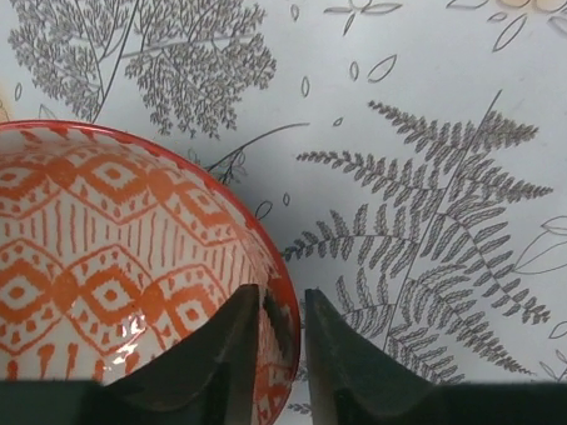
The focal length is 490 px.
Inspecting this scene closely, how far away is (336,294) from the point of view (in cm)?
17.4

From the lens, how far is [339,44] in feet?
0.481

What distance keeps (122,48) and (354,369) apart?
12.8 centimetres

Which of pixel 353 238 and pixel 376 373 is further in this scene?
pixel 353 238

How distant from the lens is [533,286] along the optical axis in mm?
159

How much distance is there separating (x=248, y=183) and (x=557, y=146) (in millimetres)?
96

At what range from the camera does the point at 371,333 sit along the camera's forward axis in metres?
0.176

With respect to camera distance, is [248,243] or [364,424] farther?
[248,243]

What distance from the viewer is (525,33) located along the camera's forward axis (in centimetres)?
13.6

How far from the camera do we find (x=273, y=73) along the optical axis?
153 millimetres

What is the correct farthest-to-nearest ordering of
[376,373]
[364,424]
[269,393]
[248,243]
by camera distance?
[248,243] → [269,393] → [376,373] → [364,424]

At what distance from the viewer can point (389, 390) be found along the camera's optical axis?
7.2 cm

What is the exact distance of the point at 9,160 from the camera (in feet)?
0.471

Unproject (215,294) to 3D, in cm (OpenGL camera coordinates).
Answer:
(-2.3, -2.8, -16.8)

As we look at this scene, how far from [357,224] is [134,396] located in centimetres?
10.8

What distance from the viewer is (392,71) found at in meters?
0.146

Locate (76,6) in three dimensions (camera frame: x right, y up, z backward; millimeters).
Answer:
(-66, 65, -159)

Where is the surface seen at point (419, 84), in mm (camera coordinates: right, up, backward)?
(40, 38, -146)

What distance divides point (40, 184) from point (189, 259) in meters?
0.053

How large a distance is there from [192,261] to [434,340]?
3.55 inches

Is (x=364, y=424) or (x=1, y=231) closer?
(x=364, y=424)

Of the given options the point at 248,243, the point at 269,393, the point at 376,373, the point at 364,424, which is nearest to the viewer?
the point at 364,424

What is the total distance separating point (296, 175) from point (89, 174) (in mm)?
67
